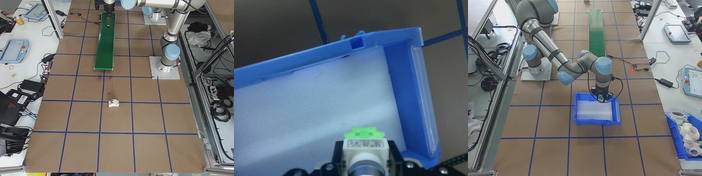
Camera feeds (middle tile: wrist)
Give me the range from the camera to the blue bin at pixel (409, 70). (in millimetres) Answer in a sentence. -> Relative to the camera, the blue bin at pixel (409, 70) sits at a depth of 247 mm.
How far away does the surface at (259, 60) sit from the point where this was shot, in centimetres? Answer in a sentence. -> The surface at (259, 60) lies at roughly 26.3 cm from the camera.
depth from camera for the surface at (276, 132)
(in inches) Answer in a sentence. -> Measured from the camera, the surface at (276, 132) is 10.6 in away.
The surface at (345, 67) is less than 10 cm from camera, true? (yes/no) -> No
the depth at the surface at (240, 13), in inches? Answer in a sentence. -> The surface at (240, 13) appears at a camera distance of 9.8 in.
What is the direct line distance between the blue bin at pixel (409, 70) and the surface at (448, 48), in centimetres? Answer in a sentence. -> The blue bin at pixel (409, 70) and the surface at (448, 48) are 11.9 cm apart.
